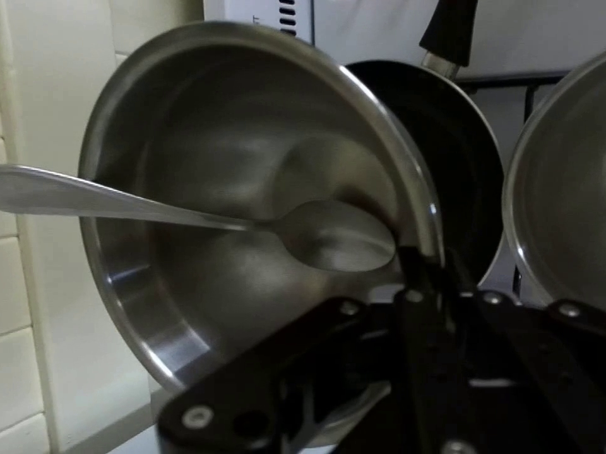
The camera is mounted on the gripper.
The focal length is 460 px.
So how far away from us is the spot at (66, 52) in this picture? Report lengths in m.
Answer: 0.429 m
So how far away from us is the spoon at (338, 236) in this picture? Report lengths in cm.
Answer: 22.0 cm
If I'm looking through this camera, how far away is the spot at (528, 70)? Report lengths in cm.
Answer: 41.5 cm
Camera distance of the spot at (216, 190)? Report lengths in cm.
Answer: 24.5 cm
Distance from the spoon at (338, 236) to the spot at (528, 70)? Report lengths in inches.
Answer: 12.3 in
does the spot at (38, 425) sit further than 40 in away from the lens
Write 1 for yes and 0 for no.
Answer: 0
